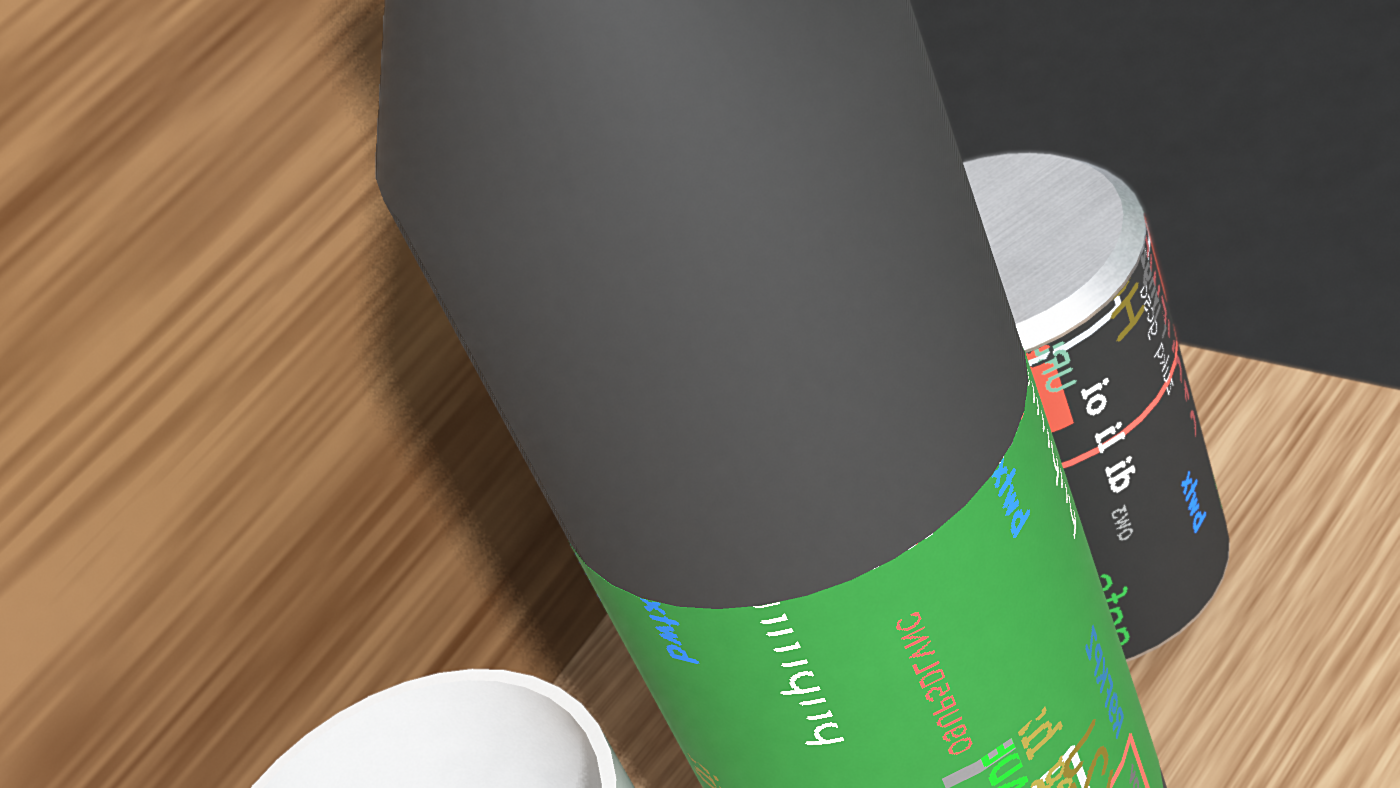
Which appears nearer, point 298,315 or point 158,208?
point 158,208

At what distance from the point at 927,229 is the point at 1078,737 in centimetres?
11.5

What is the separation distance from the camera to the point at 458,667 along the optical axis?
0.54m

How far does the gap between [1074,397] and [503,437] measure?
160 millimetres

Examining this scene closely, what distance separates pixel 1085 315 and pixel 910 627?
4.77 inches

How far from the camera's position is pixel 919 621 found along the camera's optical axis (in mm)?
345

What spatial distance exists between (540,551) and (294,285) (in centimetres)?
11.6

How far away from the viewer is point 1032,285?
44.9cm

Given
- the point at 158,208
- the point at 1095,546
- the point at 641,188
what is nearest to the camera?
the point at 641,188

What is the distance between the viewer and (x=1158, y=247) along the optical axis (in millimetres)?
2098

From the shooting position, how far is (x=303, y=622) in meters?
0.50

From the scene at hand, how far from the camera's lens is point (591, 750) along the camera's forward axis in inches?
16.88

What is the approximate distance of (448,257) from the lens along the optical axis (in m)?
0.31

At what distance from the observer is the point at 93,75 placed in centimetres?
42.9

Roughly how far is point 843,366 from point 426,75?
0.247 ft

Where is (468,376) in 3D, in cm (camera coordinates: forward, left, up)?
(52.7, 5.9, 0.4)

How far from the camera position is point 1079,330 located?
44.2cm

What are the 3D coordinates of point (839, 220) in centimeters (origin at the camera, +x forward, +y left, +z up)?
(30.1, -2.0, 2.5)

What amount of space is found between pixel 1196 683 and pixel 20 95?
11.66 inches

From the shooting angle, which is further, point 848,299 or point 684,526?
point 684,526

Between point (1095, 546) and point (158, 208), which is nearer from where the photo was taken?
point (158, 208)

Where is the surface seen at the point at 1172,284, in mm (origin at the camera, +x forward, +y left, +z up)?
(2048, -466, 108)

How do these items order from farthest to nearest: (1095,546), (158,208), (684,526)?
(1095,546) → (158,208) → (684,526)
